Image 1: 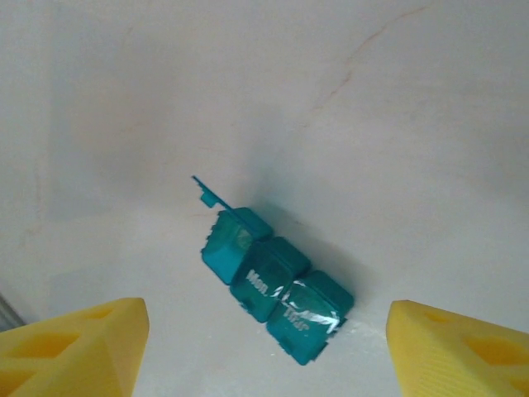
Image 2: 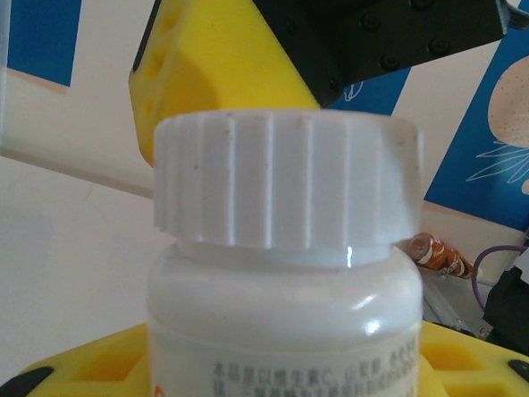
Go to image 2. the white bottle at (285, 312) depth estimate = 2.0 in
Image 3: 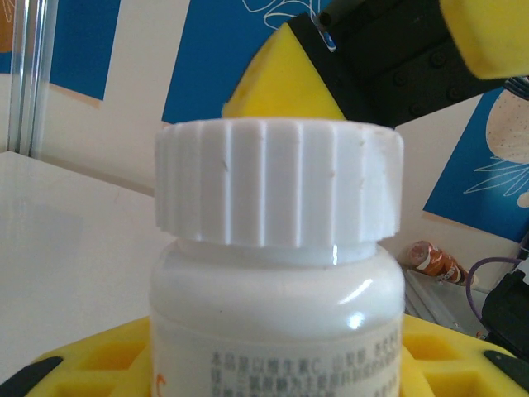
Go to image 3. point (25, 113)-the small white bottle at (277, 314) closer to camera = The small white bottle at (277, 314)
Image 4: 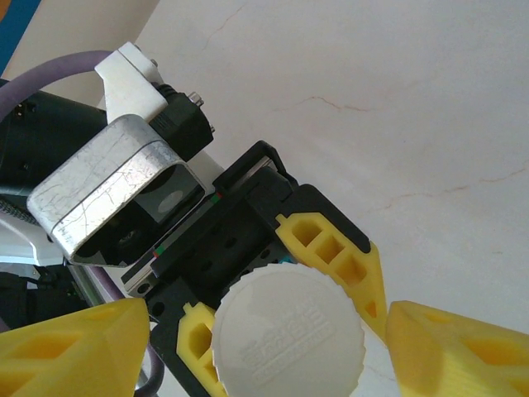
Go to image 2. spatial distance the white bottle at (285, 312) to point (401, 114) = 24.6 in
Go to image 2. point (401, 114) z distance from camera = 23.8 in
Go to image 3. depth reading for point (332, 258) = 2.2 in
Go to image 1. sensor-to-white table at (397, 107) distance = 5.6 in
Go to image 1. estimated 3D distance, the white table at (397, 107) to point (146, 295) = 9.1 in
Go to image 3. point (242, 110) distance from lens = 4.4 in
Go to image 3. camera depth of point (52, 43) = 22.4 in
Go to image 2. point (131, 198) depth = 22.5 in
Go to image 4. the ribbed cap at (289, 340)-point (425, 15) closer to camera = The ribbed cap at (289, 340)
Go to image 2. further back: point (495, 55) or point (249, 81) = Point (495, 55)
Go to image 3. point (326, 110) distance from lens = 5.3 in
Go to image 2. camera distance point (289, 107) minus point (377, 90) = -19.0 in
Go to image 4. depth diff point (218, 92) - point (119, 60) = 13.0 in
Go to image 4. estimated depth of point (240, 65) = 17.9 in
